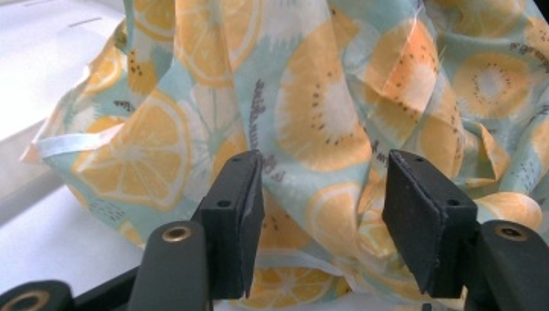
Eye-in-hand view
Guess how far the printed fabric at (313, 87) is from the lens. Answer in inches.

4.4 in

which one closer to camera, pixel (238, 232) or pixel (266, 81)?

Pixel (238, 232)

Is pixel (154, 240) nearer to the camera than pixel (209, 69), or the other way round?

Pixel (154, 240)

